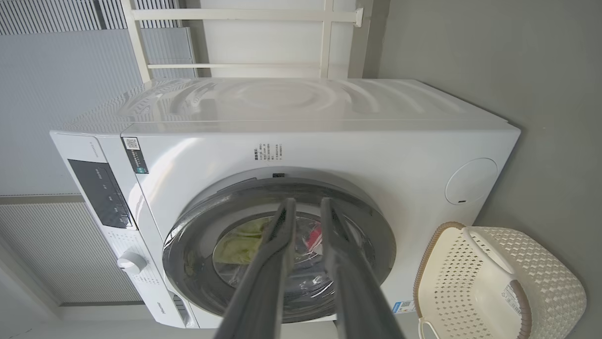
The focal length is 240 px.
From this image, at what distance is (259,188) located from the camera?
0.363 meters

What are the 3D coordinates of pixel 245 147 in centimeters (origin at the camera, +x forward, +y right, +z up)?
(37.2, -8.5, 3.3)

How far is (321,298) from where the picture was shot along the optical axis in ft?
1.900

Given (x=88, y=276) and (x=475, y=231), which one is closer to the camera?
(x=475, y=231)

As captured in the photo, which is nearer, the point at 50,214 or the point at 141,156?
the point at 141,156

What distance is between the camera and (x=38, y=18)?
80.5cm

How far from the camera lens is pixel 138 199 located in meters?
0.409

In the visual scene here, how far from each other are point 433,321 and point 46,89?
60.55 inches

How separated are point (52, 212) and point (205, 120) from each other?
1.449 meters

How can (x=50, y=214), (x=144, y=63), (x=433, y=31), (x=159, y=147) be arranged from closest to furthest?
(x=159, y=147)
(x=433, y=31)
(x=144, y=63)
(x=50, y=214)

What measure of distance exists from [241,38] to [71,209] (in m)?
1.231

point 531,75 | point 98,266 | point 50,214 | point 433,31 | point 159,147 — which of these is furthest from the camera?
point 98,266

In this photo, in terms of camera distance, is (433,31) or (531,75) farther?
(433,31)

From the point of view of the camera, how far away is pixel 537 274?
33.6cm

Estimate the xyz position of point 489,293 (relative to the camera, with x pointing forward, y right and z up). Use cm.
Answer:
(50.9, 40.5, -26.7)

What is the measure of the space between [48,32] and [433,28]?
1327 millimetres

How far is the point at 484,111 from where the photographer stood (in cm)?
49.5

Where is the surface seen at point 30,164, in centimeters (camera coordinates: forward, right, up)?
(108.2, -127.4, 2.6)

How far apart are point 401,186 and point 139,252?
0.528 metres

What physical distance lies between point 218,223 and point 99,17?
99.4cm

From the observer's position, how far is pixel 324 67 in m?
1.090

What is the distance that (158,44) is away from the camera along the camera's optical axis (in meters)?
0.966

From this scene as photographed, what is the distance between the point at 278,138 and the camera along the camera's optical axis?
0.368 meters
